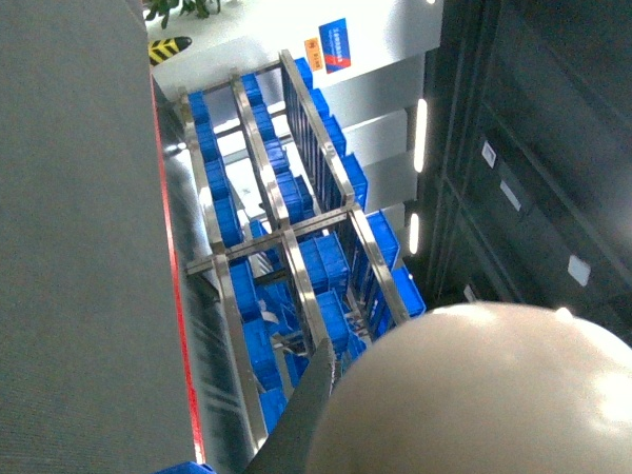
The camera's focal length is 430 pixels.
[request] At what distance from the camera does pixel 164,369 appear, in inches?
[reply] 23.0 inches.
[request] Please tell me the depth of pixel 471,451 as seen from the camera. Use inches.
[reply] 2.4 inches.
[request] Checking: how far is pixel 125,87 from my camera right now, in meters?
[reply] 0.845 meters.
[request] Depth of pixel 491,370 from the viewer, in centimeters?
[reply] 7.1 centimeters.
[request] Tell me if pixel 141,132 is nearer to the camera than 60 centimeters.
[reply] No.
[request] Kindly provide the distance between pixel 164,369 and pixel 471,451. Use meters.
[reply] 0.594 meters.
